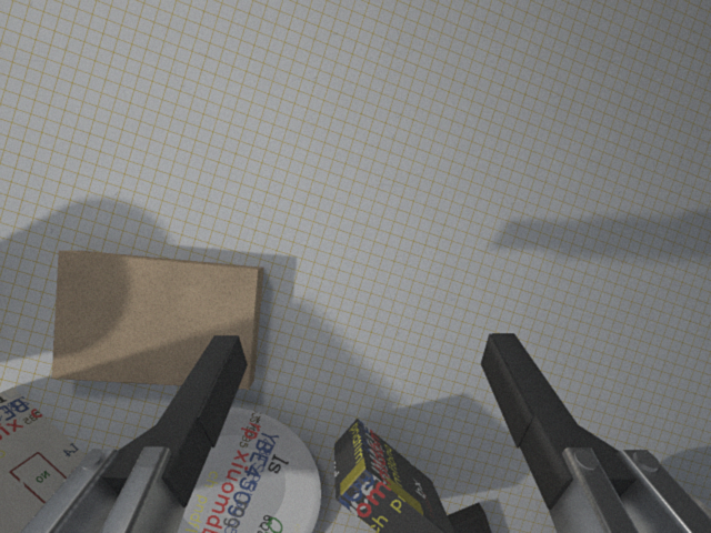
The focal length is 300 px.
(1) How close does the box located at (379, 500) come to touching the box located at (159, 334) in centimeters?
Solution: approx. 8 centimetres
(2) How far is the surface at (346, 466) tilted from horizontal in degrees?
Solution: approx. 90°
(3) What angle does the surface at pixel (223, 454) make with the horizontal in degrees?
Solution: approx. 0°
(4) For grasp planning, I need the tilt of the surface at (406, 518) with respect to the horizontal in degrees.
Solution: approx. 0°
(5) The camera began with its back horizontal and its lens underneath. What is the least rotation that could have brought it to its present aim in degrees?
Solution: approx. 6°
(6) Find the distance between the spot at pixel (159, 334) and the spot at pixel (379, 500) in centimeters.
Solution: approx. 18 centimetres
